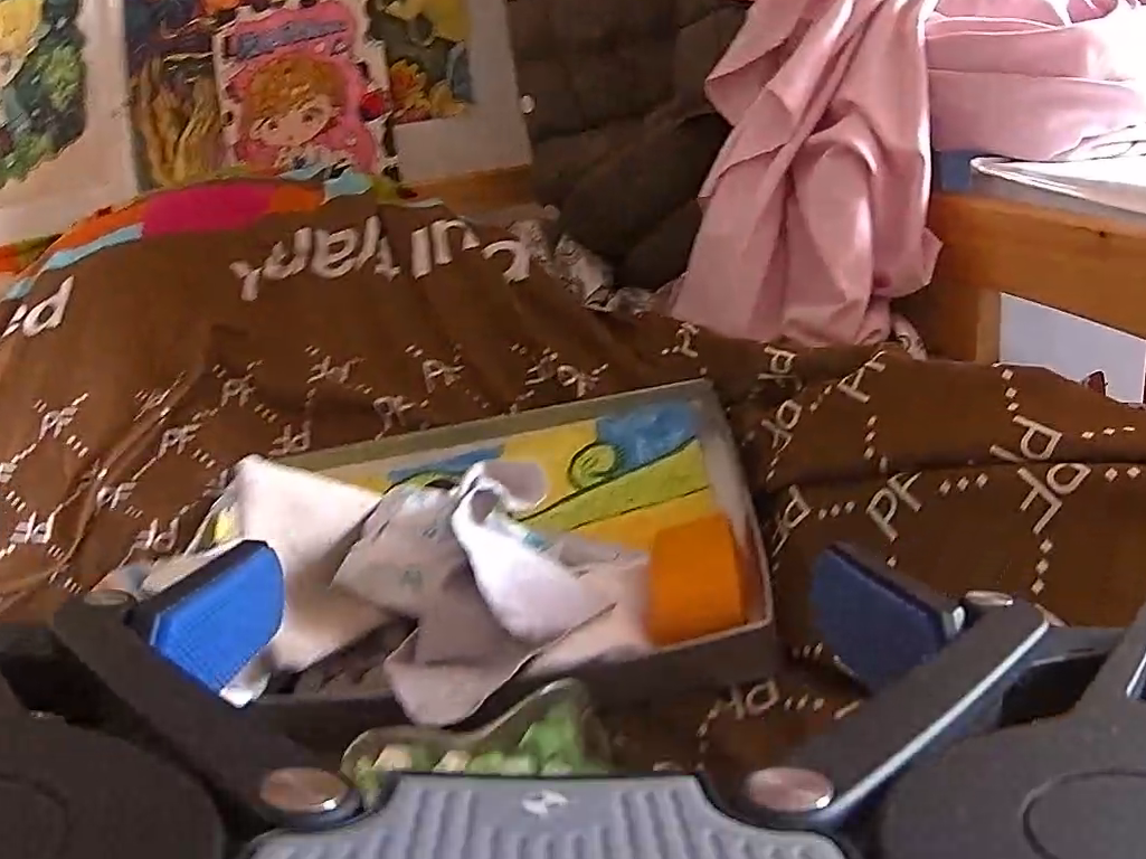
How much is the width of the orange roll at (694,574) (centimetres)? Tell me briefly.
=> The orange roll at (694,574) is roughly 4.5 cm across.
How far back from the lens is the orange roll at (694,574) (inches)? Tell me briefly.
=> The distance from the camera to the orange roll at (694,574) is 14.2 in.
